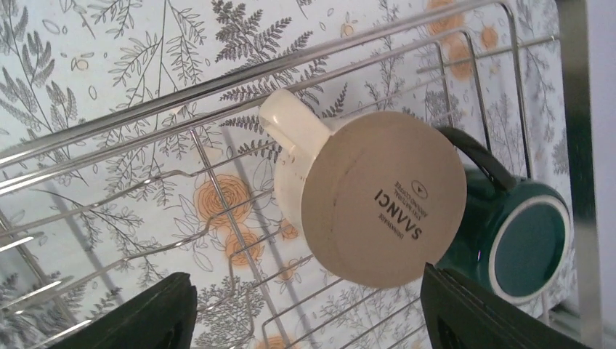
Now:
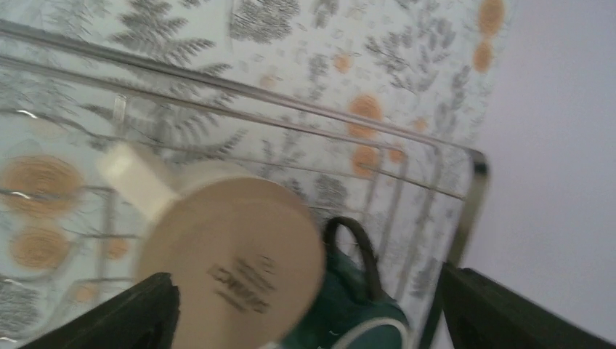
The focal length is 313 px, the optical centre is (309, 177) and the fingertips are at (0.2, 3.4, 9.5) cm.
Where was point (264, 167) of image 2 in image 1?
[376, 107]
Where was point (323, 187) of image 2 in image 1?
[433, 104]
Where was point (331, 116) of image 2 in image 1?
[411, 26]
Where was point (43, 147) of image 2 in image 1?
[213, 170]
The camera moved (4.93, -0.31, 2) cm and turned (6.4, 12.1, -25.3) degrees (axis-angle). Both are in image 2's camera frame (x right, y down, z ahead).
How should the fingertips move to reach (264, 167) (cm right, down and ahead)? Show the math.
Match in image 1: (376, 107)
Lens distortion: small
Without the rotation = (376, 107) rotated by (-6.4, -12.1, 25.3) degrees = (325, 163)
Shift in x = 325 - 264 = 61 px
Pixels from centre = 325 - 309 = 16 px
Depth = (focal length · move right - pixels from centre · move ahead) / shift = (313 · 4.93 - 16 · 2) / 61 = (1543.09 - 32) / 61 = 1511.09 / 61 = 24.8 cm
Right of the camera = (x - centre x) · depth / focal length = (264 - 309) · 24.8 / 313 = -3.6 cm
Down from the camera = (y - centre y) · depth / focal length = (167 - 177) · 24.8 / 313 = -0.8 cm
From the fingertips = (right, down, depth) - fingertips = (-3.6, -0.8, 24.8) - (0.2, 3.4, 9.5) = (-3.8, -4.2, 15.3) cm
Between the fingers? no
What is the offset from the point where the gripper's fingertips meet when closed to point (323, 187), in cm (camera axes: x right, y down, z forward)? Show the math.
Match in image 1: (433, 104)
Lens distortion: small
Without the rotation = (433, 104) rotated by (-6.4, -12.1, 25.3) degrees = (373, 184)
Shift in x = 373 - 323 = 50 px
Pixels from centre = 373 - 309 = 64 px
Depth = (focal length · move right - pixels from centre · move ahead) / shift = (313 · 4.93 - 64 · 2) / 50 = (1543.09 - 128) / 50 = 1415.09 / 50 = 28.3 cm
Right of the camera = (x - centre x) · depth / focal length = (323 - 309) · 28.3 / 313 = 1.3 cm
Down from the camera = (y - centre y) · depth / focal length = (187 - 177) · 28.3 / 313 = 0.9 cm
From the fingertips = (right, down, depth) - fingertips = (1.3, 0.9, 28.3) - (0.2, 3.4, 9.5) = (1.1, -2.5, 18.8) cm
Between the fingers? no
